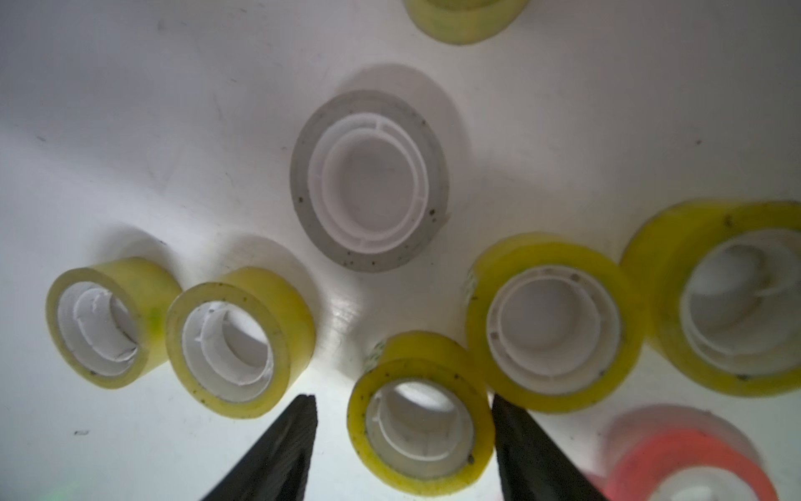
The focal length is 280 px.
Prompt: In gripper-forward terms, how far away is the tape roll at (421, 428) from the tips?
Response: ~0.005 meters

